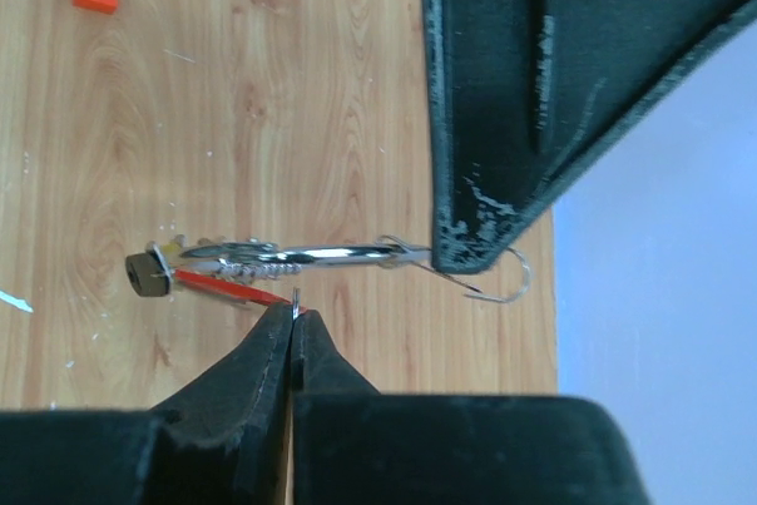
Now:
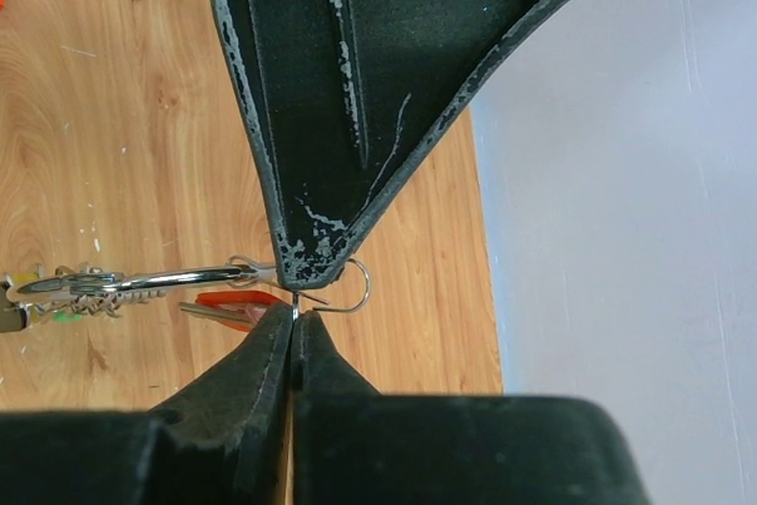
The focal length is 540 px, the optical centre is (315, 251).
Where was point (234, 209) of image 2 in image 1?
[308, 223]
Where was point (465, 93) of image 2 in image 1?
moved
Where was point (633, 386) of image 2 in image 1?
[706, 456]
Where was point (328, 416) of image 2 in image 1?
on the gripper
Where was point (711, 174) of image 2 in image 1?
out of view
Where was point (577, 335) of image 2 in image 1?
[646, 393]
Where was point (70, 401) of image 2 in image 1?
[132, 393]
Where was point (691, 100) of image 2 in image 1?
out of view
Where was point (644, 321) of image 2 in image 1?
[725, 387]
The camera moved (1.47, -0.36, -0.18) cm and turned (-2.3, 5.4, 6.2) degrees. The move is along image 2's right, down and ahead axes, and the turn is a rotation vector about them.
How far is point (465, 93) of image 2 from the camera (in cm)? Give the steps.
Same point in image 1: it moved, so can't triangulate
Estimated depth ≈ 10.7 cm
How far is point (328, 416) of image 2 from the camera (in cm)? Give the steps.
Same point in image 1: it moves with the camera, so can't triangulate
Estimated depth ≈ 3.4 cm
